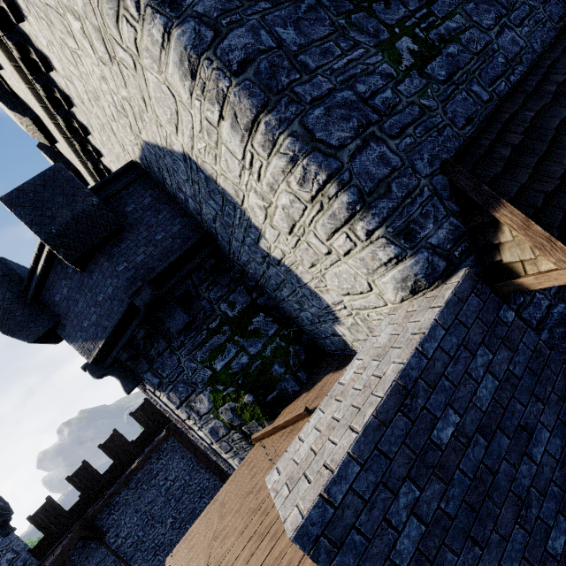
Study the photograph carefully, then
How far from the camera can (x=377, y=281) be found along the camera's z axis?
3.60 m

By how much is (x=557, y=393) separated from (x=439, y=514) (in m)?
1.85

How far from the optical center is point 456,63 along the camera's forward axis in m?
3.92

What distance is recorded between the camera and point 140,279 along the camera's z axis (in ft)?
21.2

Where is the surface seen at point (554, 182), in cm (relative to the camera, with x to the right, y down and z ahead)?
(287, -106, 299)

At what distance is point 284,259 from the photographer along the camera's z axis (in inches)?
201

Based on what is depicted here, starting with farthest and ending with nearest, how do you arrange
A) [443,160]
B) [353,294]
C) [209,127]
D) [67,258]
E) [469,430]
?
1. [67,258]
2. [353,294]
3. [209,127]
4. [443,160]
5. [469,430]

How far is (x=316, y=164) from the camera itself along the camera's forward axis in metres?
3.17

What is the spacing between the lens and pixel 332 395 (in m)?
3.28

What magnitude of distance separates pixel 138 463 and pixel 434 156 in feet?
58.3

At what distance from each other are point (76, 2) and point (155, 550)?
19890mm

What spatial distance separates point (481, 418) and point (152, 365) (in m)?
7.40

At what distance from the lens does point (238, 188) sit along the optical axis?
14.2 feet

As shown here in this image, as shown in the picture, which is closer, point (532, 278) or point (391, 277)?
point (532, 278)

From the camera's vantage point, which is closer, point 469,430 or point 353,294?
point 469,430

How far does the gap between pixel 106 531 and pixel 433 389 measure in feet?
60.0

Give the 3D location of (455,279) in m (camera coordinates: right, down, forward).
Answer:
(1.87, -0.04, 3.07)

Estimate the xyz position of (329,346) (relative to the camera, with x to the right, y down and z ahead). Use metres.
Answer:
(1.17, 1.59, 7.12)

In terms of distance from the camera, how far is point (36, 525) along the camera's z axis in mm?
13672

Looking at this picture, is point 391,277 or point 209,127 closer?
point 391,277

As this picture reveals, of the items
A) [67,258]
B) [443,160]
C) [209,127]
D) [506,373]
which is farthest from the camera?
[67,258]

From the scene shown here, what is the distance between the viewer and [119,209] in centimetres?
668

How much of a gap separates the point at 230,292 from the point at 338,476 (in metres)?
5.60
